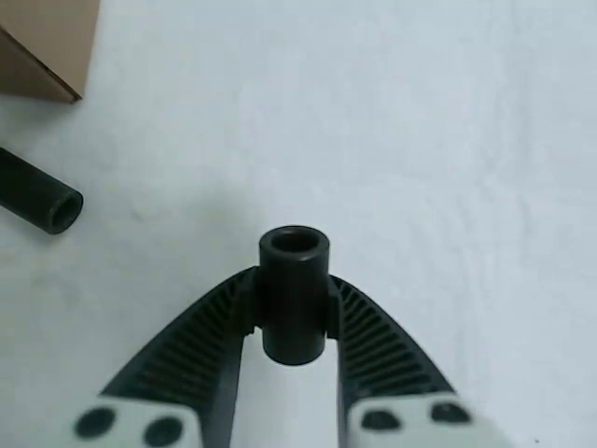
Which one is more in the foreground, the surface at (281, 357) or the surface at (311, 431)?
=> The surface at (281, 357).
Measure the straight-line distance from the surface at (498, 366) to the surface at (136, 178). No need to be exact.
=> 156 millimetres.
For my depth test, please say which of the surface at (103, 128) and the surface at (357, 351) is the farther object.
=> The surface at (103, 128).
